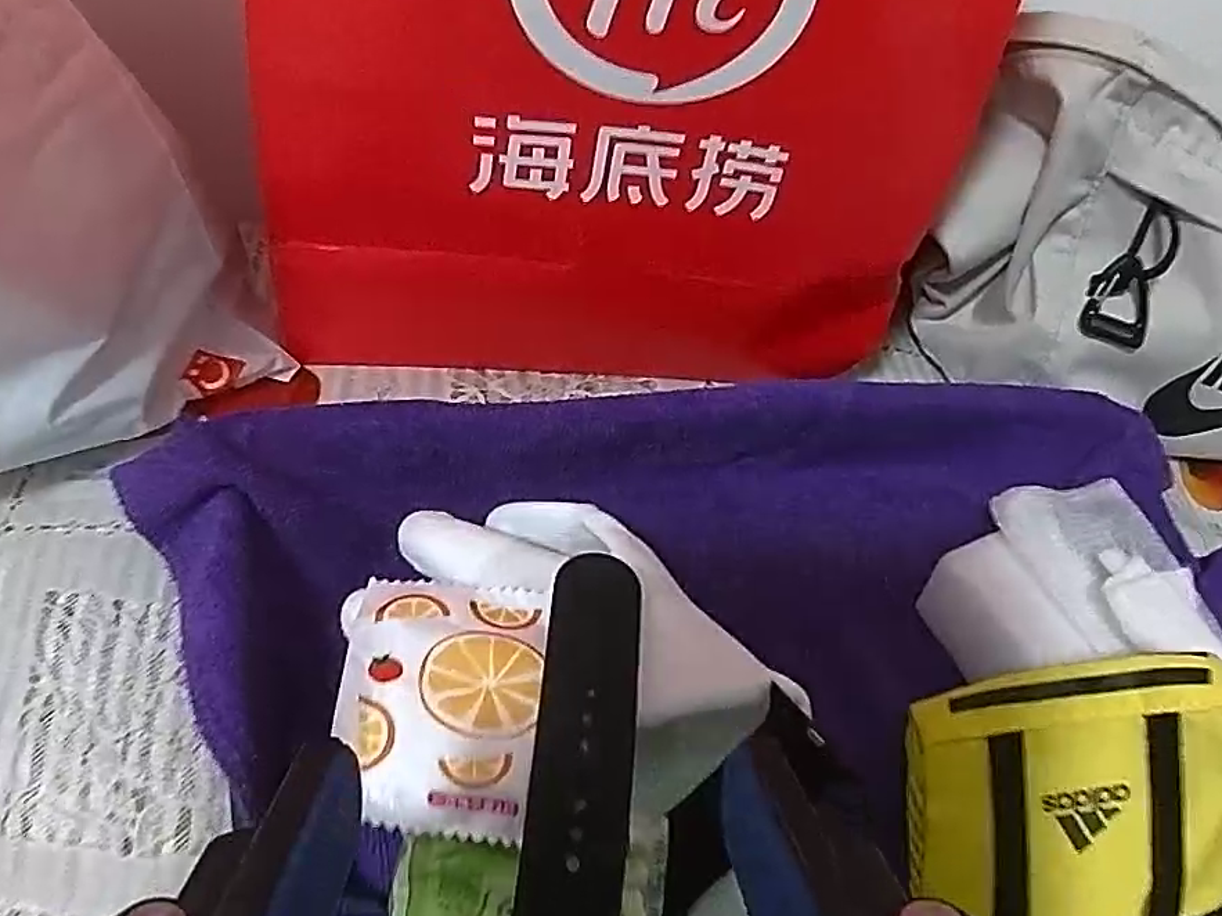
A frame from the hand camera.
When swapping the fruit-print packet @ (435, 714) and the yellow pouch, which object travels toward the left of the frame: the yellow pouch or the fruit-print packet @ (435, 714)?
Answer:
the yellow pouch
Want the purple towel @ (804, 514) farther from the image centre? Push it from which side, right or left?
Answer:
left
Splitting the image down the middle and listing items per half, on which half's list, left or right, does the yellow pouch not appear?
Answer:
left
